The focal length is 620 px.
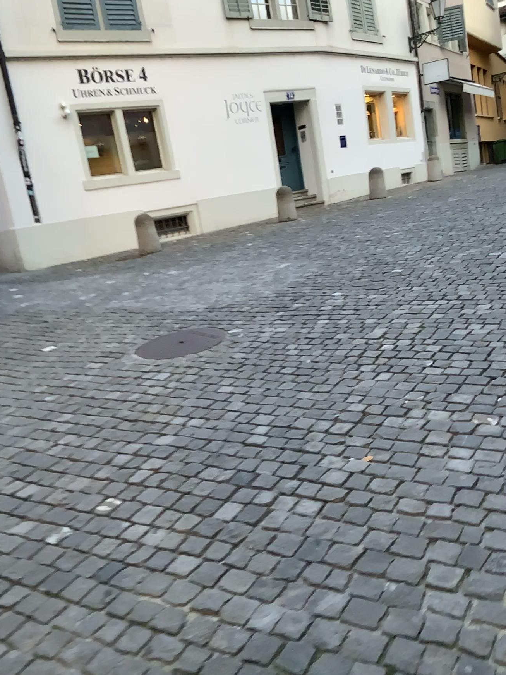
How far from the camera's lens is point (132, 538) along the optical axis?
96.0 inches

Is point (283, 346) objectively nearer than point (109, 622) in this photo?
No

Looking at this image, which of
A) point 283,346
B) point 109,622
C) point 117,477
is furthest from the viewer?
point 283,346

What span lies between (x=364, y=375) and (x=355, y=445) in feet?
2.69

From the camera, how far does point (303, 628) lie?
5.97 feet

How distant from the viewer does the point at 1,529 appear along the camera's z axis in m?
2.71

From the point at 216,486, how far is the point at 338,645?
1078 millimetres

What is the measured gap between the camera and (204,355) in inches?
178

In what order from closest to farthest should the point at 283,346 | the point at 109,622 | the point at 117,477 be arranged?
the point at 109,622, the point at 117,477, the point at 283,346

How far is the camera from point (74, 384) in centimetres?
445

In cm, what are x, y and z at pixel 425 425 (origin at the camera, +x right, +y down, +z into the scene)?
(80, 40, 288)

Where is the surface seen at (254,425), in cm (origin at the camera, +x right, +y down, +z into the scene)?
(1, 46, 325)

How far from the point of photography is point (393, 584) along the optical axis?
1.92 meters

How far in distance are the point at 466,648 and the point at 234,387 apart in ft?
7.66

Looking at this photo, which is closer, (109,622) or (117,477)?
(109,622)

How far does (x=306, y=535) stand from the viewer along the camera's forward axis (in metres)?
2.25

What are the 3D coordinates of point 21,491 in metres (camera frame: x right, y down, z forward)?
(-1.12, 0.75, 3.01)

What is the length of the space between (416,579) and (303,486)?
72cm

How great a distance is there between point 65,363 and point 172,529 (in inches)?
112

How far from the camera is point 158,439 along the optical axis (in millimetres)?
3315

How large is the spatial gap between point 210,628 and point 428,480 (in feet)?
3.38

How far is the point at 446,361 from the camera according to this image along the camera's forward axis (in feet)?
11.7
